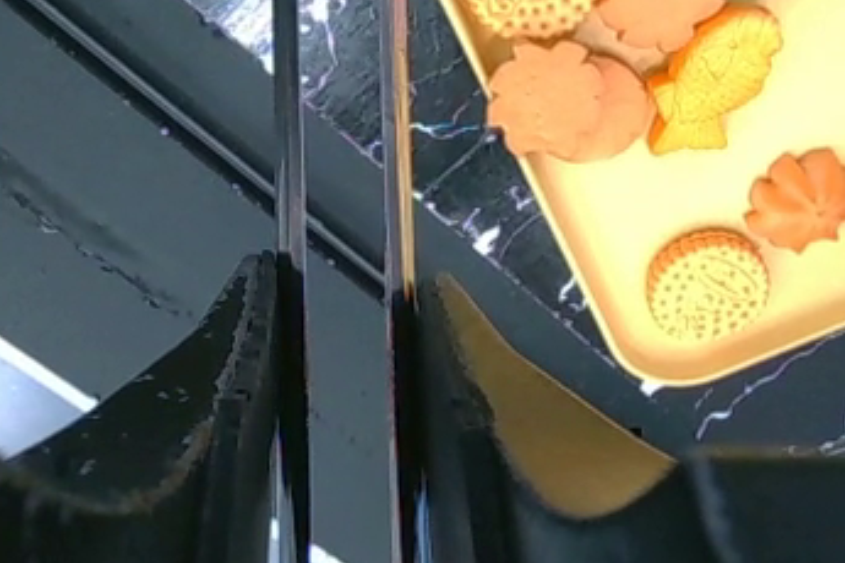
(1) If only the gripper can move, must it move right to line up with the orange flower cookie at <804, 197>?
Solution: yes
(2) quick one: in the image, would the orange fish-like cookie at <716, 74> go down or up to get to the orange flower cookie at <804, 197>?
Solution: down
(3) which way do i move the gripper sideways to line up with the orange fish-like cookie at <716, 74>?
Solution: right
